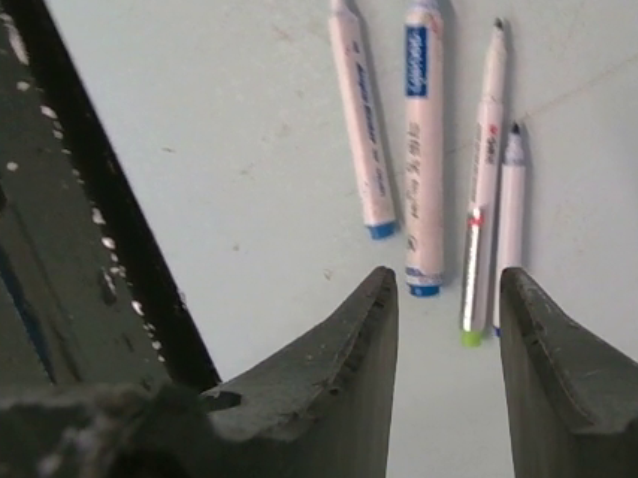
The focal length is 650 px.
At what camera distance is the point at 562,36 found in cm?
23.5

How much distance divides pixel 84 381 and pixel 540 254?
8.94 inches

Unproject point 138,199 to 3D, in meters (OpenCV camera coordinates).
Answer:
(-0.081, -0.019, 0.318)

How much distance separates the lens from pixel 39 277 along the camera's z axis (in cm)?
34.2

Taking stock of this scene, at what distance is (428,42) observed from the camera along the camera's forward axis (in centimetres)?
24.3

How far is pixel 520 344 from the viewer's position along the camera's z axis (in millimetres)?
115

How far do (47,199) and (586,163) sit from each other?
0.249 m

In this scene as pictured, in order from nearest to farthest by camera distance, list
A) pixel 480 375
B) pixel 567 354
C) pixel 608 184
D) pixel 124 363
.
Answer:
1. pixel 567 354
2. pixel 608 184
3. pixel 480 375
4. pixel 124 363

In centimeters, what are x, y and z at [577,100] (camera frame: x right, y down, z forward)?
(10.1, -5.4, 23.7)

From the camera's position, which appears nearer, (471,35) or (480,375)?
(471,35)

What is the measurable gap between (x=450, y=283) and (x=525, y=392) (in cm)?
16.0

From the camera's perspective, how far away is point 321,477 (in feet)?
0.255

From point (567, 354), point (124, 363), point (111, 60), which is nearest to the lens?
point (567, 354)

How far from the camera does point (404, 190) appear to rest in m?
0.268

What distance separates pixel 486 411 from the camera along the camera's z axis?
0.892ft

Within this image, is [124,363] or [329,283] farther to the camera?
[124,363]

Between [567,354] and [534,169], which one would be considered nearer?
[567,354]

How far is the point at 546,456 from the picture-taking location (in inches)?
3.32

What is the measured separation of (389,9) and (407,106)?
43 mm

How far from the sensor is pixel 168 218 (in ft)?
1.030

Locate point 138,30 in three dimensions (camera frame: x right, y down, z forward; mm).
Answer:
(-79, -94, 304)

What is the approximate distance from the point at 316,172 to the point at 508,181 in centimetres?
8.4

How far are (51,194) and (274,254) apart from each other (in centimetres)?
11.4
